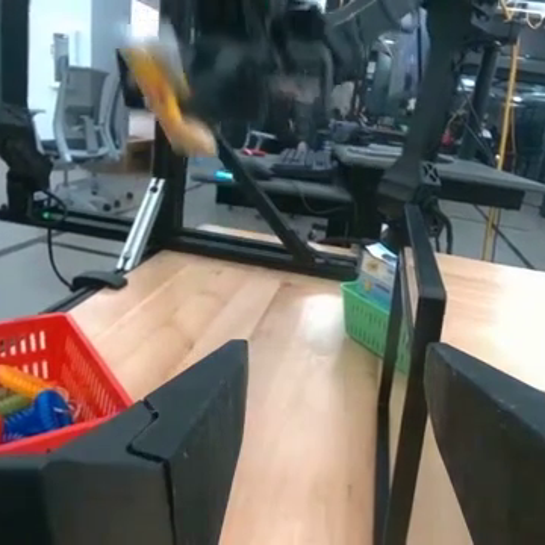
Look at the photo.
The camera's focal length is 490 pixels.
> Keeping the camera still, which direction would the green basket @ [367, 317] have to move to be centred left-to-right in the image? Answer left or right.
Left.
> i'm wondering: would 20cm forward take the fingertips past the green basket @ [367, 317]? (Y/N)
N.
